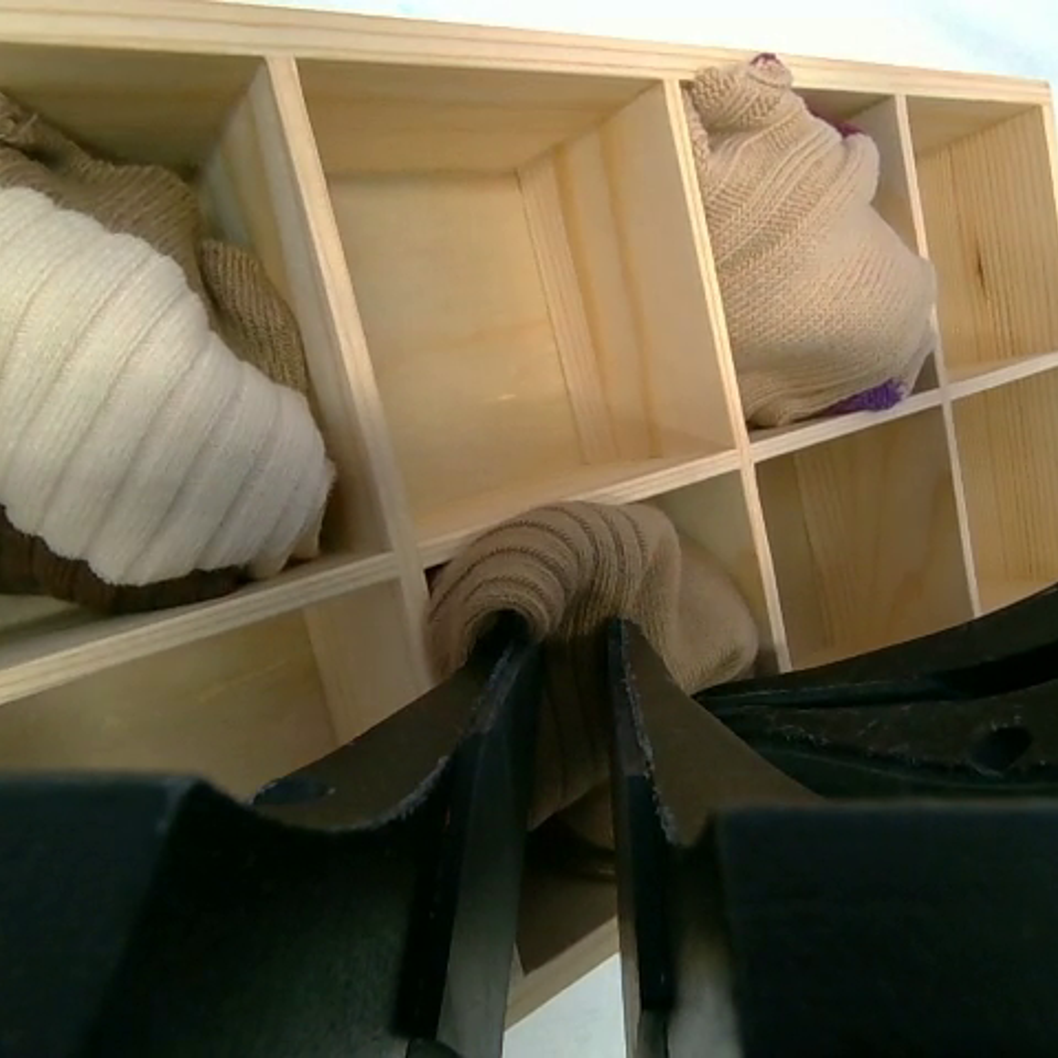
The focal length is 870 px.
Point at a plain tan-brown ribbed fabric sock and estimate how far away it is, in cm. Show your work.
Position in the image: (825, 296)
Edge pixels: (783, 67), (849, 395)
Size in the image = √((849 − 783)² + (395 − 67)²) = 335 px
Actual size ≈ 6.8 cm
Depth = focal length × actual size ÷ size in the image = 870 × 6.8 ÷ 335 = 17.7 cm
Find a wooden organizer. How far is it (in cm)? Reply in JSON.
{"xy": [468, 203], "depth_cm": 19.1}
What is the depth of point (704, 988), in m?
0.035
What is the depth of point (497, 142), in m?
0.175
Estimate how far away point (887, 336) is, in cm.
18.4
